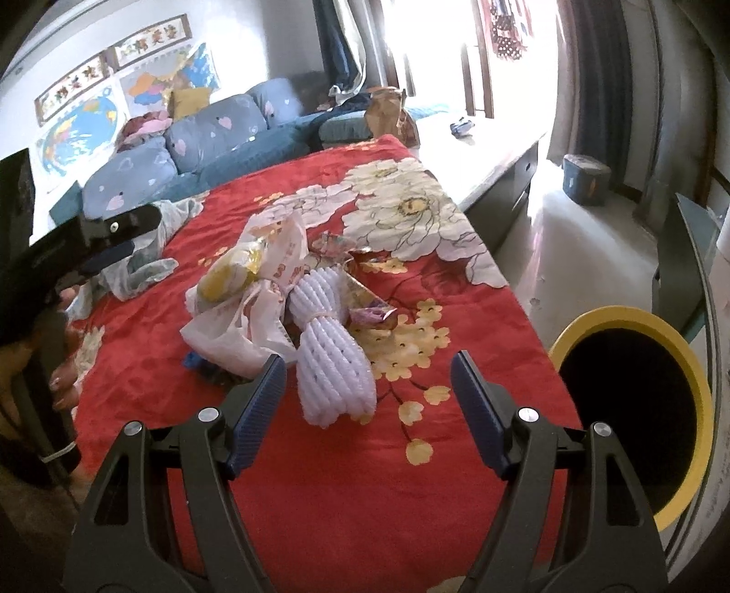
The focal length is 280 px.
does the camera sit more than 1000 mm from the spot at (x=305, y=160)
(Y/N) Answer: N.
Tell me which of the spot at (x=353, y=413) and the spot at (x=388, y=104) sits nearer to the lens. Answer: The spot at (x=353, y=413).
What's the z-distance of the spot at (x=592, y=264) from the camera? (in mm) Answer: About 945 mm.
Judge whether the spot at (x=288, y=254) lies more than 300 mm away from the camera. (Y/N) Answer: N.
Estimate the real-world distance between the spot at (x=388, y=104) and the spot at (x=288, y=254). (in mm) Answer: About 924 mm.
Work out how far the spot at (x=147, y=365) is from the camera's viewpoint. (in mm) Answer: About 233 mm.
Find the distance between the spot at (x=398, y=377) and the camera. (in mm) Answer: About 187 mm.
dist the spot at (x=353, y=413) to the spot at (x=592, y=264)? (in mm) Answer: About 1305 mm.
